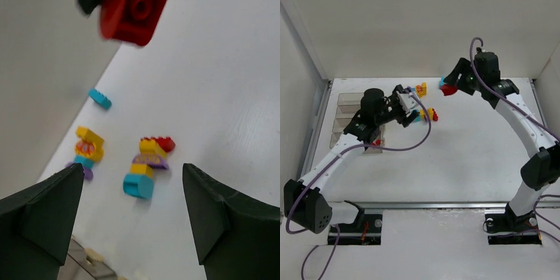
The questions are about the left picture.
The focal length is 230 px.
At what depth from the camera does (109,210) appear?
1.517 ft

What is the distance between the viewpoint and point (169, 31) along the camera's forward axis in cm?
59.0

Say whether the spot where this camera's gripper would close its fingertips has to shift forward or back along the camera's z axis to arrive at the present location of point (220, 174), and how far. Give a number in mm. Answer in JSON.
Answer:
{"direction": "forward", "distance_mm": 246}

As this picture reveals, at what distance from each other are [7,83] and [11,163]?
0.182m

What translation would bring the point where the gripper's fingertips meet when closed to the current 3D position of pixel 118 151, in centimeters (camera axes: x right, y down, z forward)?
(-4.2, 0.8, 36.1)

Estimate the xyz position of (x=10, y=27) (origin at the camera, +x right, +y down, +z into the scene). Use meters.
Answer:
(-0.247, -0.215, 0.434)

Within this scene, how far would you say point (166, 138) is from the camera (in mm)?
438

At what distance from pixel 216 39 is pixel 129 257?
48.9 cm

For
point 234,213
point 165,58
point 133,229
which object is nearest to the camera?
point 234,213

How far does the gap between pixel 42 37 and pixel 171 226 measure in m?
0.462

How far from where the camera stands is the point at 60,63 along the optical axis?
1.755ft

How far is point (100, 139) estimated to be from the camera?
53.1cm

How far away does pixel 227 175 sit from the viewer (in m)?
0.389

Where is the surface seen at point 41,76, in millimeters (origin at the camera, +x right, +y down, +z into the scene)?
(-220, -142, 510)

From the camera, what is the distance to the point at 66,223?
0.117m

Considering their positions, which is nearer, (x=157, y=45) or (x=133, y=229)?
(x=133, y=229)

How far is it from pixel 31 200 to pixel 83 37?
0.555 metres

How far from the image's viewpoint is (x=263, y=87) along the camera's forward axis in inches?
16.63

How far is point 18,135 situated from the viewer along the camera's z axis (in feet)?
1.677

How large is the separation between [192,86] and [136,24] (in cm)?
34.1

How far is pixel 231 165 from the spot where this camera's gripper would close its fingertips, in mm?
295

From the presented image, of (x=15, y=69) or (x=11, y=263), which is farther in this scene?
(x=15, y=69)

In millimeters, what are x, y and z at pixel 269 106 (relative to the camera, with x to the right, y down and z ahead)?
(230, -60, 404)

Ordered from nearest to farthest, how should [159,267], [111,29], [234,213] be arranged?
[234,213] < [111,29] < [159,267]

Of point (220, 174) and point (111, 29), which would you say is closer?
point (111, 29)

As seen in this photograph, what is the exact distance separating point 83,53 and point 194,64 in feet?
0.900

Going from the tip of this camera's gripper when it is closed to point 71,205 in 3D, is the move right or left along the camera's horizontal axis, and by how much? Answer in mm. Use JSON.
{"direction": "left", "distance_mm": 32}
